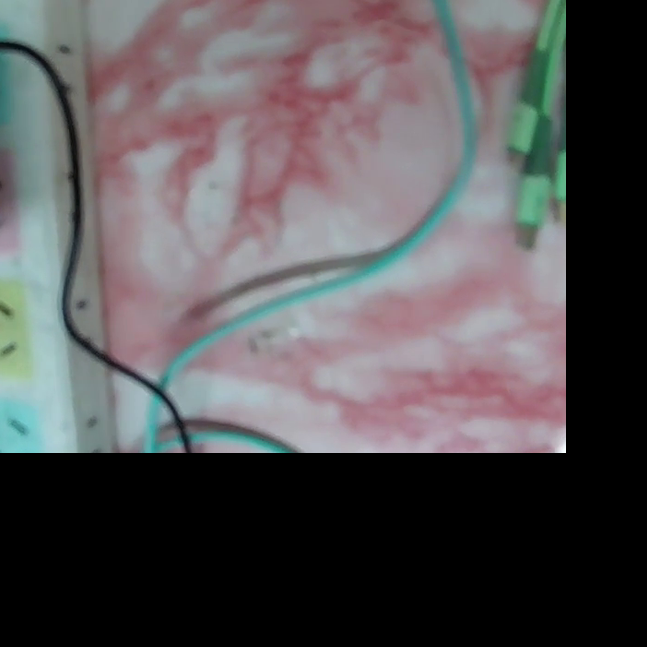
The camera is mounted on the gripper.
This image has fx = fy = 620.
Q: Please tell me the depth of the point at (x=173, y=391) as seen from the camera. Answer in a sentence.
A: I'd estimate 0.206 meters.
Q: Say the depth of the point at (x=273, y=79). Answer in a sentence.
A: It's roughly 0.189 meters from the lens.
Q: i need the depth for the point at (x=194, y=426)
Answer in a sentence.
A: Its depth is about 0.206 meters.
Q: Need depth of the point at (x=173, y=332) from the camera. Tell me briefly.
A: Estimated at 0.204 meters.
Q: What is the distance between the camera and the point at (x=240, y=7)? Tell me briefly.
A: 0.188 meters, roughly.
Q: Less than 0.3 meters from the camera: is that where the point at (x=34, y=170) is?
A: Yes.
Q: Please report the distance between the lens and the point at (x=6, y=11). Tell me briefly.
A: Roughly 0.173 meters.
